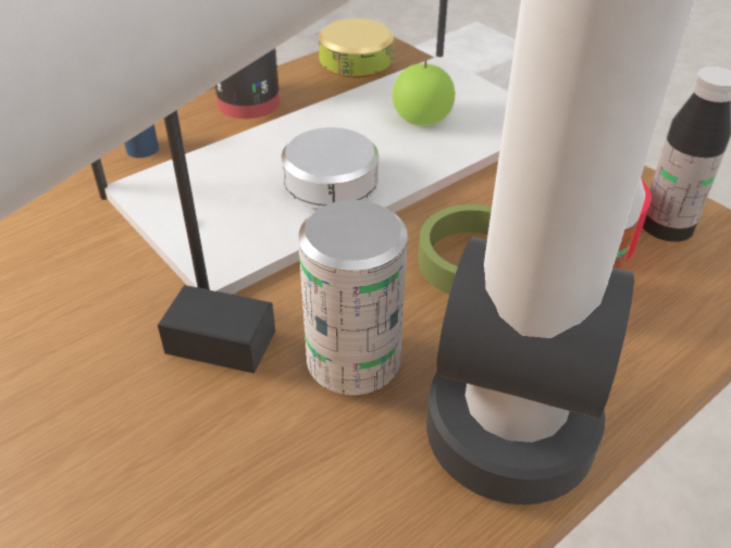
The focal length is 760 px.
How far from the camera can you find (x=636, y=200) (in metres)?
0.498

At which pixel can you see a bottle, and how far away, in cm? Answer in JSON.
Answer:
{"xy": [692, 156], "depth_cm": 58.4}

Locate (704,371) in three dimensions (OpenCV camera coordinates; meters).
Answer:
(0.239, 0.069, 0.534)

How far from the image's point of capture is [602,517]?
1.381m

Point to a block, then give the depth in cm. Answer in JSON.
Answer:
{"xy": [218, 328], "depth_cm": 51.7}

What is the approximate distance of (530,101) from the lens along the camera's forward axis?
30.5cm

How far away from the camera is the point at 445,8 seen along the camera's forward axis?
824mm

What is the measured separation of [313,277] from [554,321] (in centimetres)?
14.7

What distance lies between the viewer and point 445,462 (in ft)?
1.521

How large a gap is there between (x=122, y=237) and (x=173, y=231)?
0.048 m

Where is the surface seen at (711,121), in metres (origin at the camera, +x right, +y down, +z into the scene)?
(0.260, -0.115, 0.567)

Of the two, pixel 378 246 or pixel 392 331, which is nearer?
pixel 378 246

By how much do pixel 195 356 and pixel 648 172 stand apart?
0.456 metres

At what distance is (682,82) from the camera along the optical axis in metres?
2.601

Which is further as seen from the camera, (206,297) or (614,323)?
(206,297)

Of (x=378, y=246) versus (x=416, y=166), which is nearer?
(x=378, y=246)

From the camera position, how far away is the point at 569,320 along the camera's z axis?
37.7 centimetres

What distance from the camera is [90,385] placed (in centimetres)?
52.1

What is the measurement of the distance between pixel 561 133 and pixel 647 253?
1.194 feet

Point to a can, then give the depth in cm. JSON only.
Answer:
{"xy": [352, 295], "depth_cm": 44.8}
